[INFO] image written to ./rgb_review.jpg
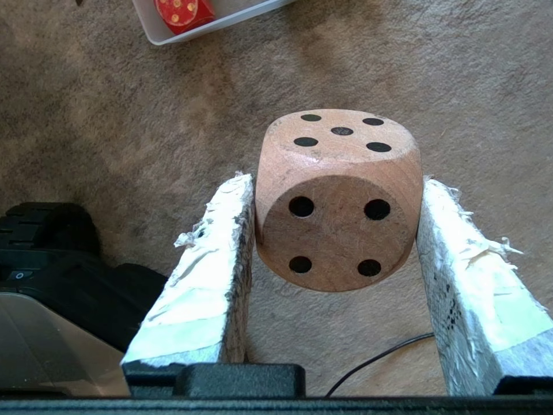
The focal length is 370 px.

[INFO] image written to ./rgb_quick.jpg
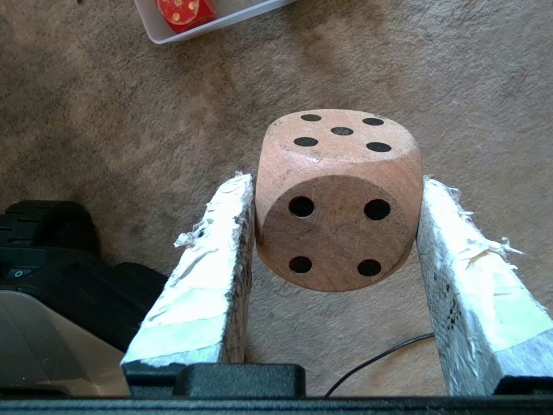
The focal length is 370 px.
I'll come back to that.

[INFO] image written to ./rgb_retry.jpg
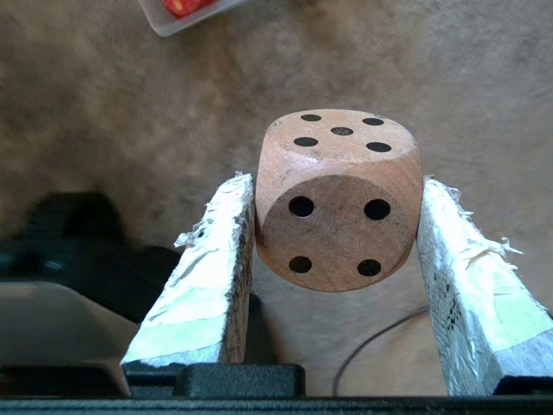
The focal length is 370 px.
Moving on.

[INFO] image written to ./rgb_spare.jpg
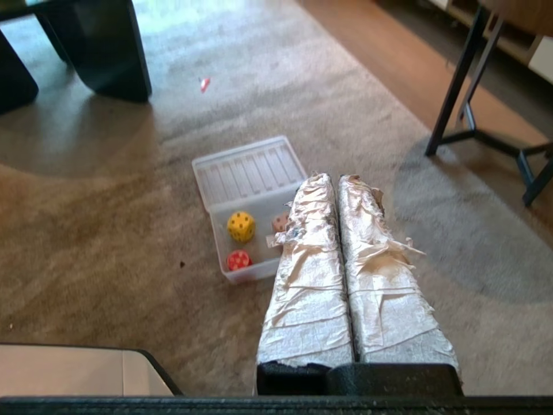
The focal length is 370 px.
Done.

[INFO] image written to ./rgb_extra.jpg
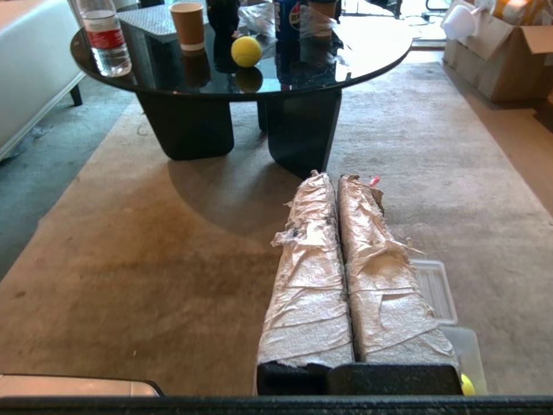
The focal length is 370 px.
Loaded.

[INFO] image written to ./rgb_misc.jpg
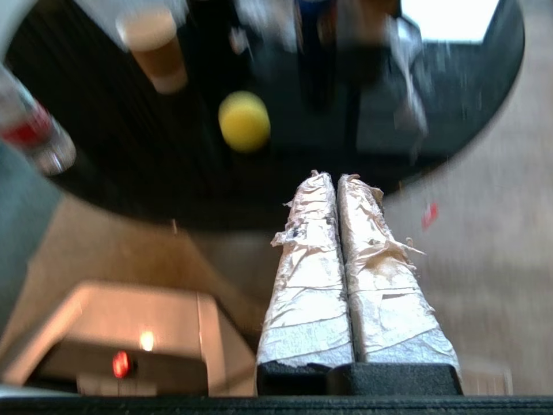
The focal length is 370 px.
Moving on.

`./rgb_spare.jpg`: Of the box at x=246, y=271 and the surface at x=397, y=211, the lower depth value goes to the box at x=246, y=271.
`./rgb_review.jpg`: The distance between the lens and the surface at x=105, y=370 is 0.313 m.
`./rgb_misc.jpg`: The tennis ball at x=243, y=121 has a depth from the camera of 0.491 m.
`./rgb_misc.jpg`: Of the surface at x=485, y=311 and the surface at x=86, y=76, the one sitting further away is the surface at x=485, y=311.
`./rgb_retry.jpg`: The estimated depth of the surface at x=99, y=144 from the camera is 0.540 m.
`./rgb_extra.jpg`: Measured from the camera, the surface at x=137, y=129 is 1.533 m away.
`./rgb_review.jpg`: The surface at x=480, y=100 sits 0.458 m from the camera.
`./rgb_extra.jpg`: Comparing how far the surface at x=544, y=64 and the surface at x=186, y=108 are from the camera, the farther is the surface at x=544, y=64.
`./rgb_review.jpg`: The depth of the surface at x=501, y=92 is 0.454 m.
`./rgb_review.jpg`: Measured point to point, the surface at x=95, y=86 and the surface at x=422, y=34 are 0.420 m apart.
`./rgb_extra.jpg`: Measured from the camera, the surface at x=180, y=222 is 1.118 m away.
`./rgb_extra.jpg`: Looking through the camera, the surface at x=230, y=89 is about 0.778 m away.
